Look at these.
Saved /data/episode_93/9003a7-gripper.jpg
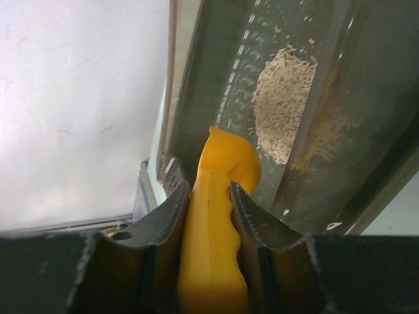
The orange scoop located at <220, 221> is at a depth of 10.5 cm.
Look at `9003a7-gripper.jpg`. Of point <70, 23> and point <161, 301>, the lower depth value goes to point <161, 301>.
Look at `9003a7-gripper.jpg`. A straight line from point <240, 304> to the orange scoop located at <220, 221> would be 3.4 cm long.
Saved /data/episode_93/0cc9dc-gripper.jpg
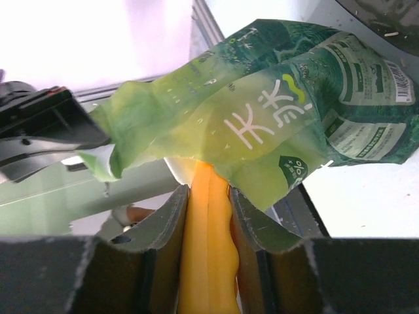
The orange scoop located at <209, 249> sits 9.0 cm from the camera.
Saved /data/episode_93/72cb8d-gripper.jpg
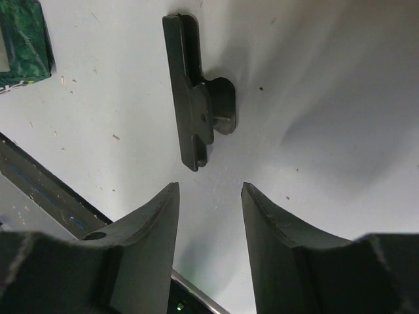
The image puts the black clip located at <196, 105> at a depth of 15.5 cm.
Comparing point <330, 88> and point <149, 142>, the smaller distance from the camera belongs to point <330, 88>.
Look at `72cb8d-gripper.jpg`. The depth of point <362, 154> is 13.0 cm.
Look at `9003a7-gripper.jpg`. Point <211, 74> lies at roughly 32.4 cm from the camera.
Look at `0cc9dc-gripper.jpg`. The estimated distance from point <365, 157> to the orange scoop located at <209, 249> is 20.9 cm.
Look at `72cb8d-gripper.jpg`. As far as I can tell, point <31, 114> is 31.3 cm from the camera.
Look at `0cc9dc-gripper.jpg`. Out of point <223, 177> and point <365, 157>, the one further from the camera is point <365, 157>.
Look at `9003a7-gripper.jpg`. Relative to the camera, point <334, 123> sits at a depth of 10.9 cm.
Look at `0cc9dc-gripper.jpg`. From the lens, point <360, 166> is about 30.5 cm away.
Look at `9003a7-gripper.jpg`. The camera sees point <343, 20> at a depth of 8.8 cm.
